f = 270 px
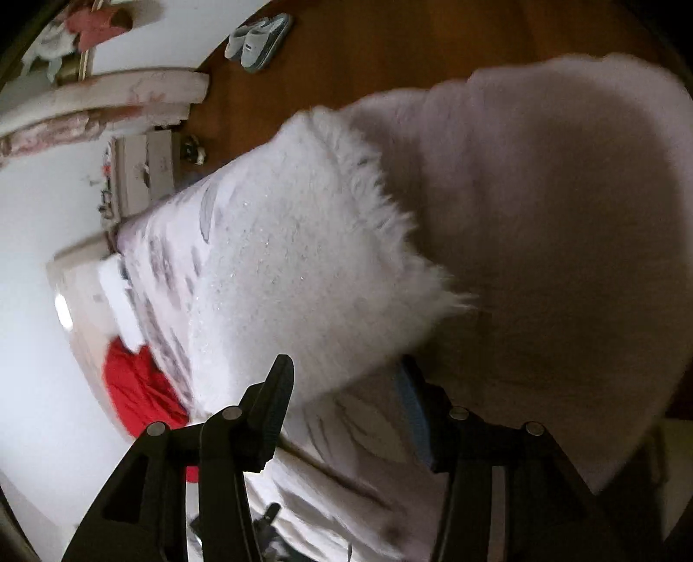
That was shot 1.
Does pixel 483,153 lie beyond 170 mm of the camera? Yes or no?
No.
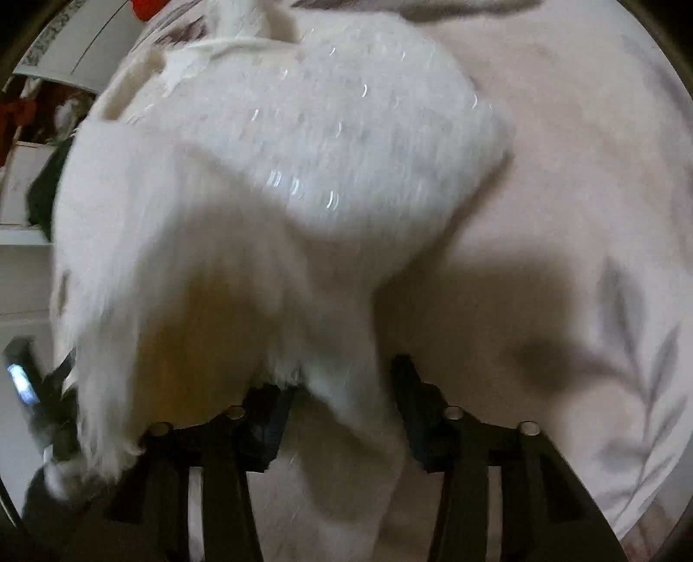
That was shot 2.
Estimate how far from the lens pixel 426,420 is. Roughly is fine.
Approx. 71 mm.
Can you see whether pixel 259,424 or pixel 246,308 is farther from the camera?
Pixel 246,308.
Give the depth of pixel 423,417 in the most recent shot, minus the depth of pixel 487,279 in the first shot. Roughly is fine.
-27 mm.
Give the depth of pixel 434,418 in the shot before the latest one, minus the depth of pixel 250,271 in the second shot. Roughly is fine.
-24 mm.
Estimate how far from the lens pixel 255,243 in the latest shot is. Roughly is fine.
Approx. 97 mm.
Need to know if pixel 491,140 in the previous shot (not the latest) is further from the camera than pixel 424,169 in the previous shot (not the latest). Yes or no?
No.
